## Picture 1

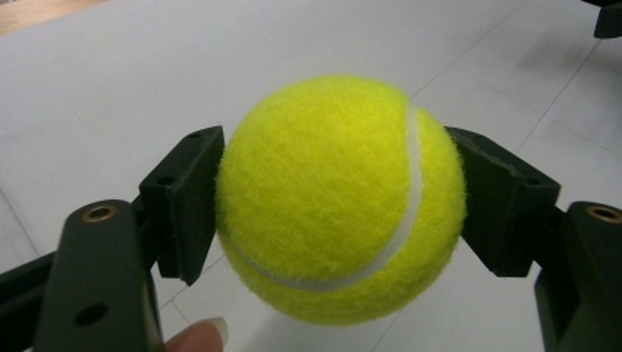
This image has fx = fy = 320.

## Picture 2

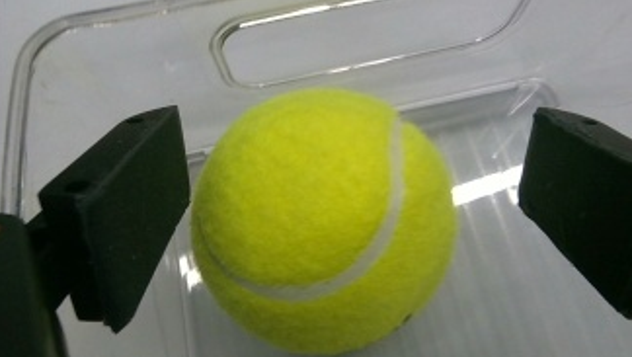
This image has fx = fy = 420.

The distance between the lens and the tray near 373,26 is 17.4 cm.
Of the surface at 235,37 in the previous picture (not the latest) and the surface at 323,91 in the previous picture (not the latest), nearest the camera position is the surface at 323,91 in the previous picture (not the latest).
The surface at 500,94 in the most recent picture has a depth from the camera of 15.8 cm.
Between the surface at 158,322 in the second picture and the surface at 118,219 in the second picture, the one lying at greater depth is the surface at 158,322 in the second picture.
